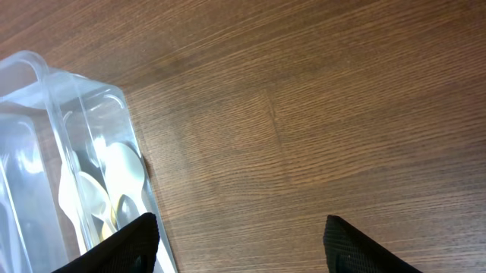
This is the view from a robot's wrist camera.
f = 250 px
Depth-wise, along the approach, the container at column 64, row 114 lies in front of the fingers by 8.5 in.
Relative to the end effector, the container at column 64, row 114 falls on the left.
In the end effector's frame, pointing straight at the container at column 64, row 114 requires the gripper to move down.
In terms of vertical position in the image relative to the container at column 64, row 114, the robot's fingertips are further down.
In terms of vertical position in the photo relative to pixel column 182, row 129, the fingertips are further down.
